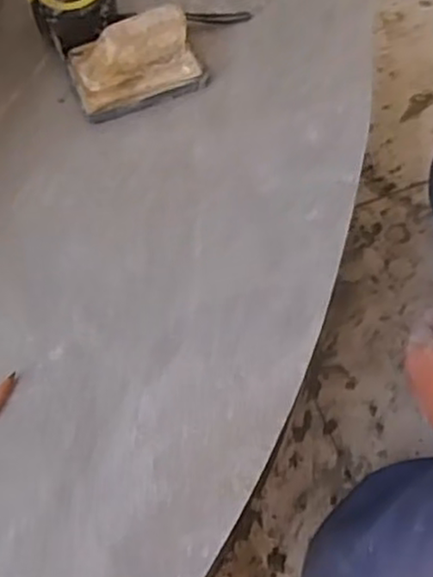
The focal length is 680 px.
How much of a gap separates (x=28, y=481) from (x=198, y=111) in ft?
1.063

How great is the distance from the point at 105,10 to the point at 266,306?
28.3cm

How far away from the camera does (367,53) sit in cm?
62.0

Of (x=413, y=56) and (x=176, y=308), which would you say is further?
(x=413, y=56)

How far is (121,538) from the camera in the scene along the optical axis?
41.8 centimetres

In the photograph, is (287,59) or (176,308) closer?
(176,308)

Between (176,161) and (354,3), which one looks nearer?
(176,161)

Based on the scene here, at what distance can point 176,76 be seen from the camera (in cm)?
57.6

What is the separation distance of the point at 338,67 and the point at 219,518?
0.390 metres

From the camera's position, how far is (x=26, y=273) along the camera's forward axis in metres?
0.504

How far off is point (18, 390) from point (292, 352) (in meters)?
0.194

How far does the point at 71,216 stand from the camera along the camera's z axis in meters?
0.529

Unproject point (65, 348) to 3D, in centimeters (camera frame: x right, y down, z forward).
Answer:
(-10.8, 4.3, 47.9)

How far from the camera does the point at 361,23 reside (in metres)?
0.635

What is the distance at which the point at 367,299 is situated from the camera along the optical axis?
713 millimetres

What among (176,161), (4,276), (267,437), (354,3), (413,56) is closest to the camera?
(267,437)

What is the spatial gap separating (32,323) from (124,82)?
0.215 metres

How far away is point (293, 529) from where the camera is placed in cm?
60.5

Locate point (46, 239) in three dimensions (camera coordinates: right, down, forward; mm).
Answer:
(-130, -37, 518)

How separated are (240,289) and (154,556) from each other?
0.660ft

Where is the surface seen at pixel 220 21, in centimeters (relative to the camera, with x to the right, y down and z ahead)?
(0.2, -22.8, 61.8)

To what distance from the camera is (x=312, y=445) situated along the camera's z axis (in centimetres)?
64.2

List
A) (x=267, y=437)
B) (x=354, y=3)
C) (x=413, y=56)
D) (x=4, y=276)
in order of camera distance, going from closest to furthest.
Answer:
(x=267, y=437) → (x=4, y=276) → (x=354, y=3) → (x=413, y=56)
